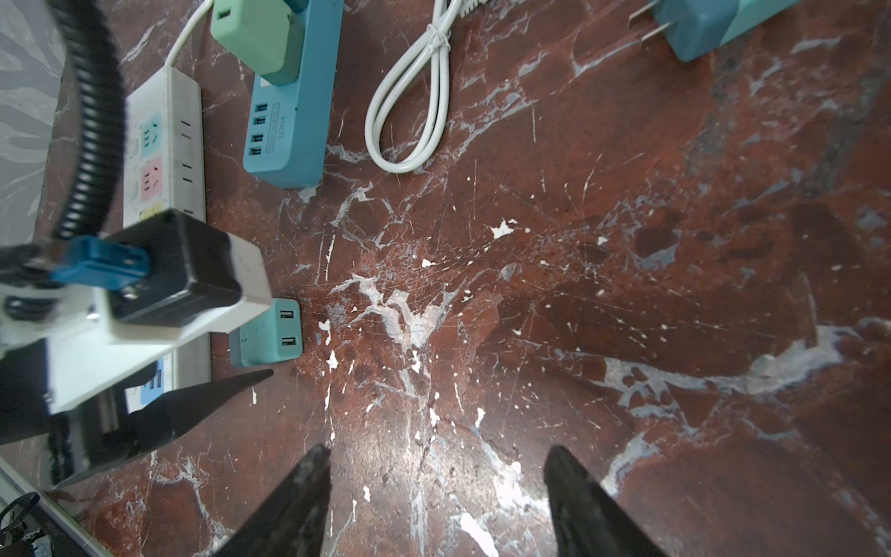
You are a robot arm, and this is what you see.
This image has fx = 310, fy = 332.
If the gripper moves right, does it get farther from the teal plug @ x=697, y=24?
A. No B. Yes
A

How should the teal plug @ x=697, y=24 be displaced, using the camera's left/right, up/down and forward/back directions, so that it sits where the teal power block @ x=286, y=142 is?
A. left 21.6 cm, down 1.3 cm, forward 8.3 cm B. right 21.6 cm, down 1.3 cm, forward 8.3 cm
A

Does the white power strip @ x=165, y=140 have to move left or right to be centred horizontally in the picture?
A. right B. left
A

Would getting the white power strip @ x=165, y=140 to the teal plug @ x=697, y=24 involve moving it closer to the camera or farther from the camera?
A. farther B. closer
B

